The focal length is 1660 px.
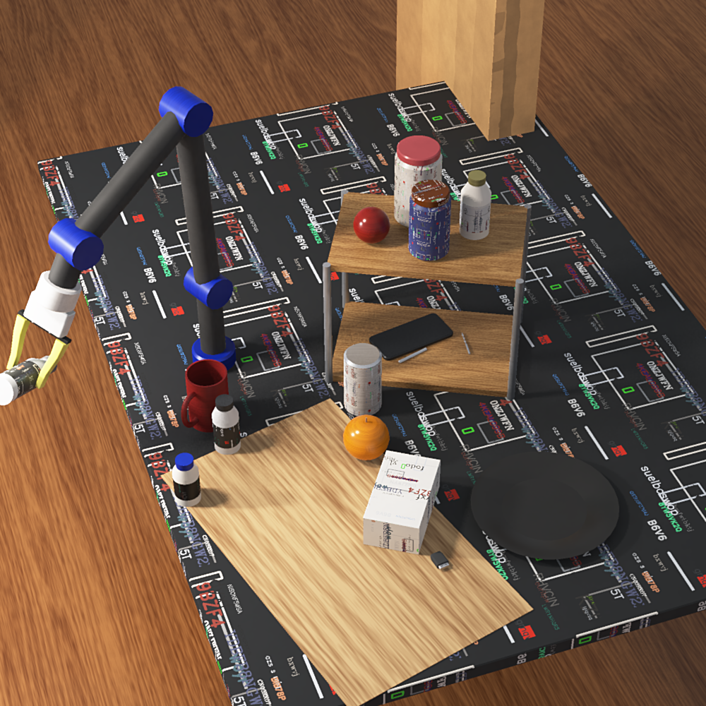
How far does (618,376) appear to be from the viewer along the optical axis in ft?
9.830

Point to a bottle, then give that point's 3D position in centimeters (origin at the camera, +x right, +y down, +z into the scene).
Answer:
[475, 207], at (20.8, -24.8, 281.7)

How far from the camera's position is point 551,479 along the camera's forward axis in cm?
279.8

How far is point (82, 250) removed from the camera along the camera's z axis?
2.576 metres

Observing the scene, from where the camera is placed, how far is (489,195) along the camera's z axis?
2.819m

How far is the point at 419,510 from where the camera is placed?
2.664m

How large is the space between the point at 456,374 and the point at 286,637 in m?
0.654

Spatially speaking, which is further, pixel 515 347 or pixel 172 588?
pixel 172 588

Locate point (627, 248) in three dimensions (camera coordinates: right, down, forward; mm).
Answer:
(543, -207, 3278)

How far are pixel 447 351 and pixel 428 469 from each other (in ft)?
1.170

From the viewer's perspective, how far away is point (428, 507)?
2.705 metres

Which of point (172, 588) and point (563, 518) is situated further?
point (172, 588)

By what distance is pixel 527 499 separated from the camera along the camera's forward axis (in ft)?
9.068

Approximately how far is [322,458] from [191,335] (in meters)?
0.409

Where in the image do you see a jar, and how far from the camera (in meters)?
[429,220], 2.755 meters

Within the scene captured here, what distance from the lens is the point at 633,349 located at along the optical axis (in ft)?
10.014

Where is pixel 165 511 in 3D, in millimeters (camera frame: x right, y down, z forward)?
(-311, 263, 2754)

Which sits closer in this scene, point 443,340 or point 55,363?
point 55,363

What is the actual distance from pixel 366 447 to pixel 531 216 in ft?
2.597
